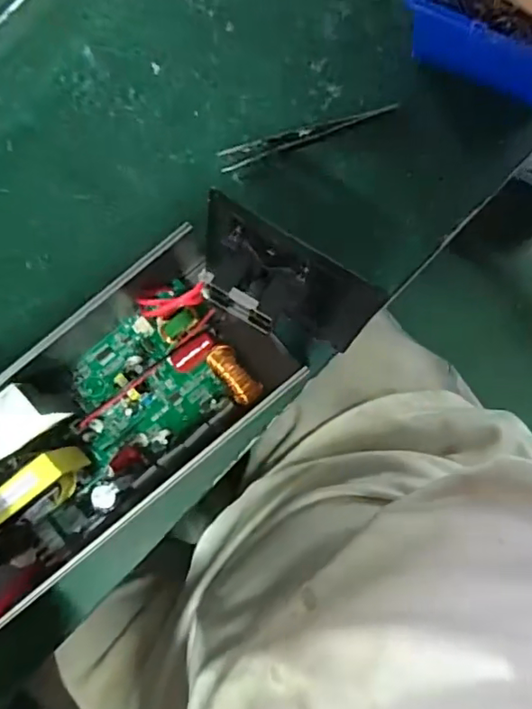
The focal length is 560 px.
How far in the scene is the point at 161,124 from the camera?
372 mm

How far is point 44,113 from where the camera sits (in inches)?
14.72

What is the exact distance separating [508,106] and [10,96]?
0.307 metres

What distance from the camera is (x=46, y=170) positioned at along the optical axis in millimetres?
371

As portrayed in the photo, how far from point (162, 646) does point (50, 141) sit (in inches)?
15.64

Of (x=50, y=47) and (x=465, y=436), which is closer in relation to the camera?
(x=50, y=47)

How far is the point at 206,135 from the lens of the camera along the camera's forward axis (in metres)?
0.371

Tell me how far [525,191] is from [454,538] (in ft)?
3.393

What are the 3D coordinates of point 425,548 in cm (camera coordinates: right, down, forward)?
(8.9, 10.8, 29.4)

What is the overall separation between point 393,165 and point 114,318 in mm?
202

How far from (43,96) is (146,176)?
0.253 ft

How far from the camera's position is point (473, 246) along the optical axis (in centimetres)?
121.0

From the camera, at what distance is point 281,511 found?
43.5 cm

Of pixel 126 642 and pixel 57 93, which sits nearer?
pixel 57 93

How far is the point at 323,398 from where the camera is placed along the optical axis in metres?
0.497

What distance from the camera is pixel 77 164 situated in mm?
369

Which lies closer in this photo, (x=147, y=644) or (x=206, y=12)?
(x=206, y=12)

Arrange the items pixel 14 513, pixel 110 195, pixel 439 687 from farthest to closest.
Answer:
pixel 110 195 > pixel 14 513 > pixel 439 687

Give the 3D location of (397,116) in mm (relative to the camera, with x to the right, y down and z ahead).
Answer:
(85, -148, 367)

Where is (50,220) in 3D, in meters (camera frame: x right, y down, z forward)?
(-0.129, -0.079, 0.369)

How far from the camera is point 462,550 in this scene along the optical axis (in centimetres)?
27.6

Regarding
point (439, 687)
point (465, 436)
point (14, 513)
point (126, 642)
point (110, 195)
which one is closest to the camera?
point (439, 687)

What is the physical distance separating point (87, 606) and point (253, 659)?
0.383ft
